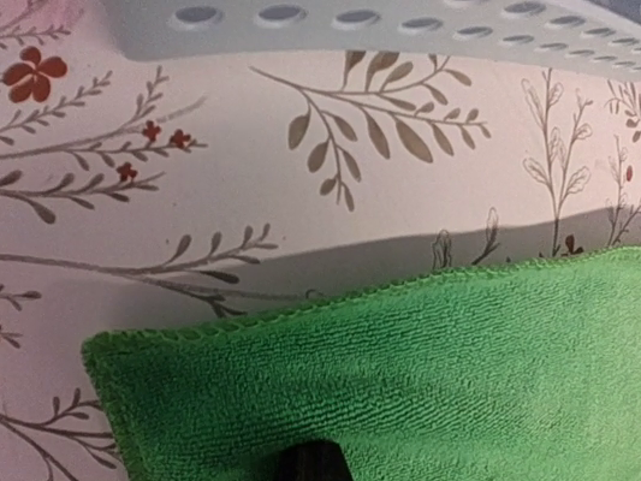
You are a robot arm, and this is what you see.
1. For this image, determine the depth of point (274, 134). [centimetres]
9.0 cm.
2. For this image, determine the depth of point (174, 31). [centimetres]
6.4 cm.
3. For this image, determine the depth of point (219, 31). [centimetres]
6.8 cm.
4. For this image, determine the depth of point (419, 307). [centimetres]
10.0 cm.
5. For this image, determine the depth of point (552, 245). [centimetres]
12.2 cm.
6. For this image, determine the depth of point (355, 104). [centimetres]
9.6 cm.
